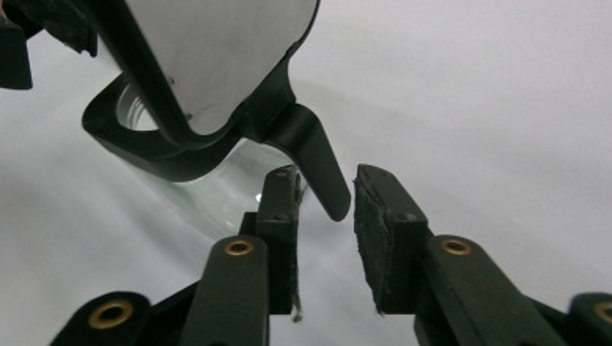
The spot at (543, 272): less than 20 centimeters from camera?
Yes.
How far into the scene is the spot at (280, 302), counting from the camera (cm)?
Approx. 7.4 centimeters.
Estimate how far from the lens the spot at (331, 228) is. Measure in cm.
Approx. 17.4 centimeters.
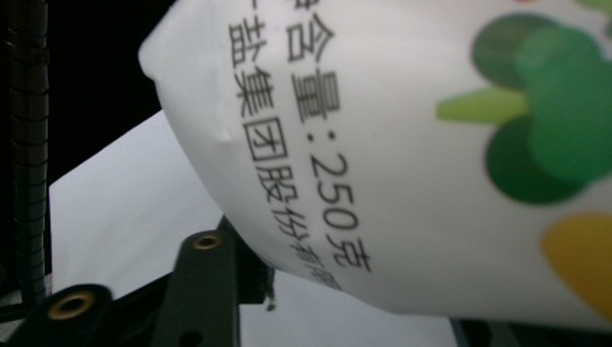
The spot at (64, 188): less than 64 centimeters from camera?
Yes.
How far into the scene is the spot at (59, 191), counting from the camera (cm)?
Approx. 32.8 centimeters.
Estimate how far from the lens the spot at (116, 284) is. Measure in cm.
Approx. 21.3 centimeters.
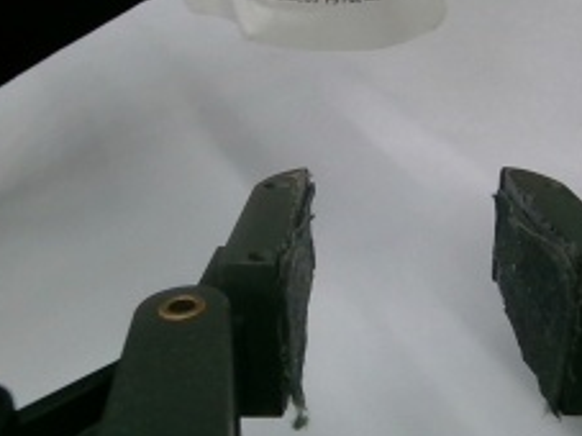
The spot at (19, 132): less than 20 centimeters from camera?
No.
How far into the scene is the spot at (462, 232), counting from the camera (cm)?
Approx. 20.7 centimeters.
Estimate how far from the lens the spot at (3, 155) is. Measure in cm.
Approx. 38.1 centimeters.
